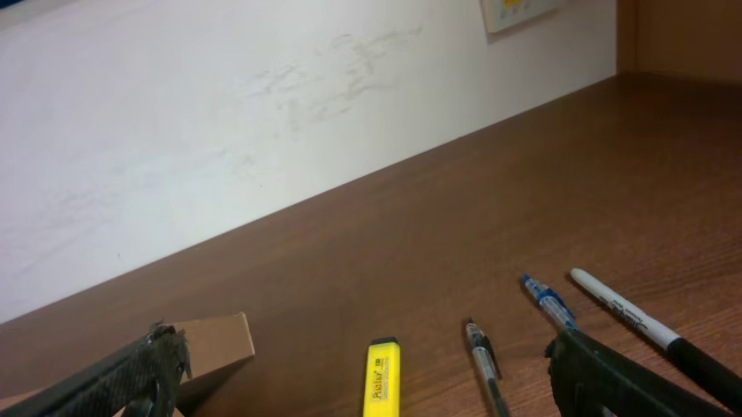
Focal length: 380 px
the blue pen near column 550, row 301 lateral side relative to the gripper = right
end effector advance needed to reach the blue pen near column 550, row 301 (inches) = 6
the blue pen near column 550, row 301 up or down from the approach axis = down
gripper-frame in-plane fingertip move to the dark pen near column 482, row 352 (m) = right: 0.08, then down: 0.14
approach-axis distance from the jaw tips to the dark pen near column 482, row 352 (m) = 0.13
